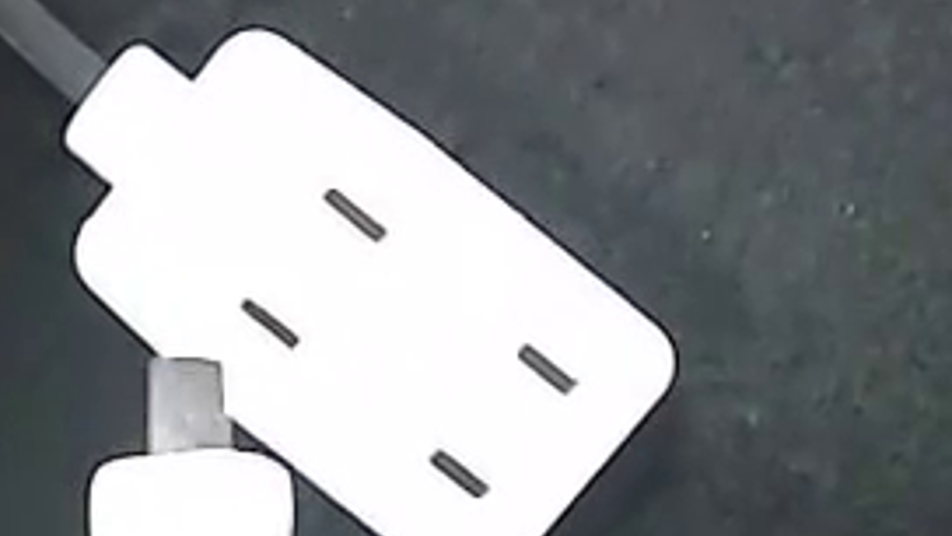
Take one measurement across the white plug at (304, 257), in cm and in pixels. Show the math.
Real size ≈ 5.6 cm
Endpoints: (97, 89), (586, 486)
Size in pixels = √((586 − 97)² + (486 − 89)²) = 630 px
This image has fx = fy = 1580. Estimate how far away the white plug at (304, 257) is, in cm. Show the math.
Distance from the camera = focal length × real size / size in pixels = 1580 × 5.6 / 630 = 14.0 cm
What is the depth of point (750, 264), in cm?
15.5
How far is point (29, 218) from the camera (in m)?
0.159
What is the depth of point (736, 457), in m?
0.157
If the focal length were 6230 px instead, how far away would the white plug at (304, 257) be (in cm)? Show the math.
Distance from the camera = focal length × real size / size in pixels = 6230 × 5.6 / 630 = 55.4 cm
